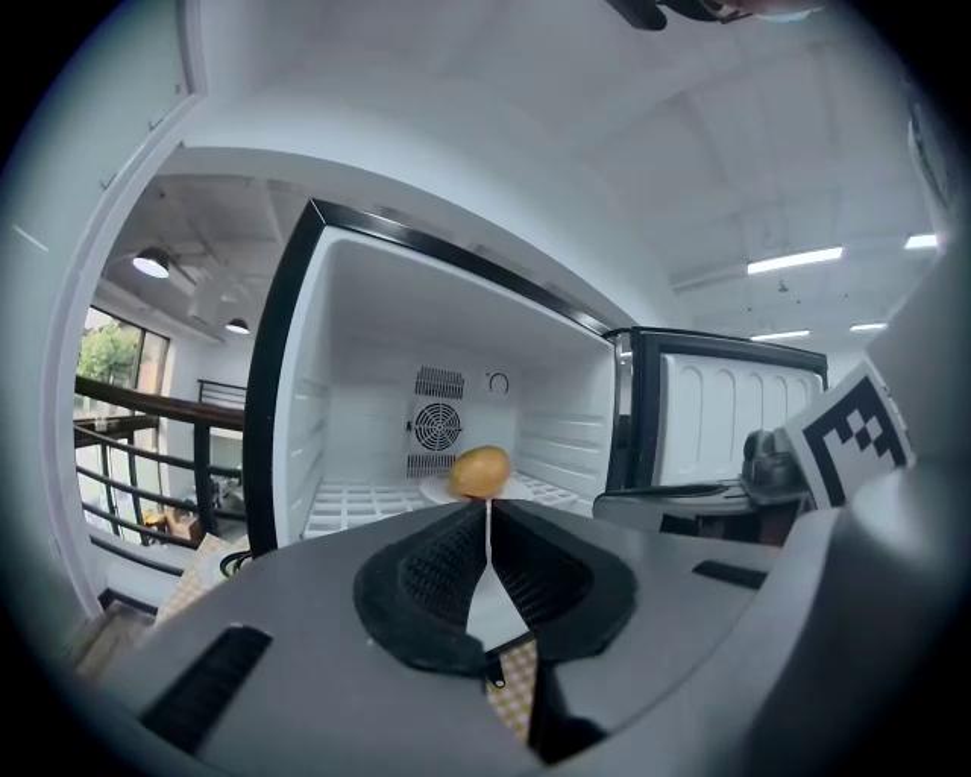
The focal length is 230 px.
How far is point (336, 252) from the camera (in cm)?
14.0
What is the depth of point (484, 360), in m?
0.438
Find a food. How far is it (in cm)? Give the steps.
Position in the image: (481, 472)
Endpoints: (449, 472), (509, 472)
Size in pixels = 509 - 449 = 60 px
Actual size ≈ 7.7 cm
Depth = focal length · actual size / size in pixels = 230 · 7.7 / 60 = 29.5 cm
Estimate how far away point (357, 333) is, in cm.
30.7
